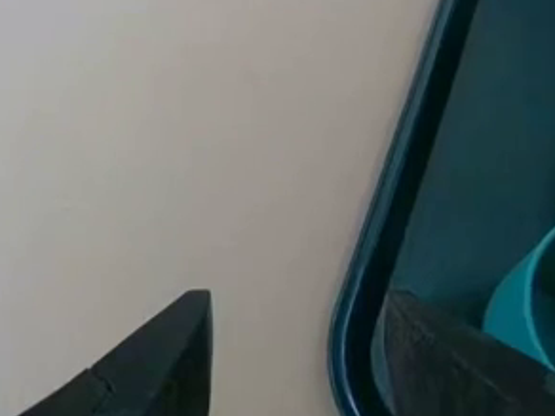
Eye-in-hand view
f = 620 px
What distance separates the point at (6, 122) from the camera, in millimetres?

Approximately 390 millimetres

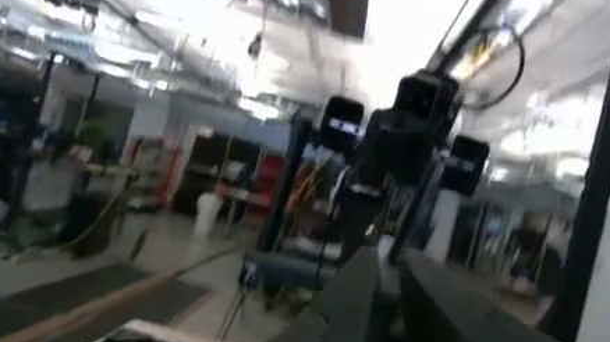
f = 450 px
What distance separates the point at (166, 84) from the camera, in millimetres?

Approximately 5148 millimetres

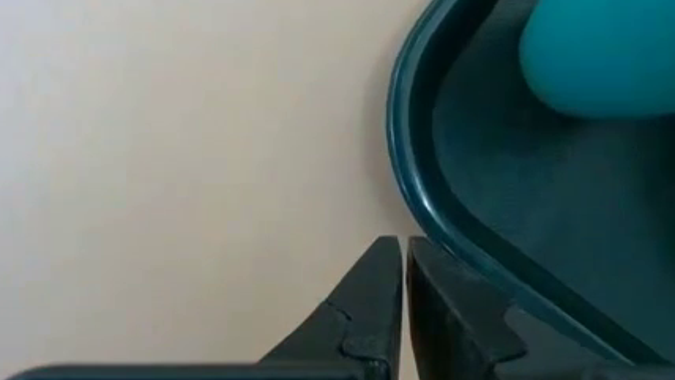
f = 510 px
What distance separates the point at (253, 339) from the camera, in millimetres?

Approximately 207 millimetres

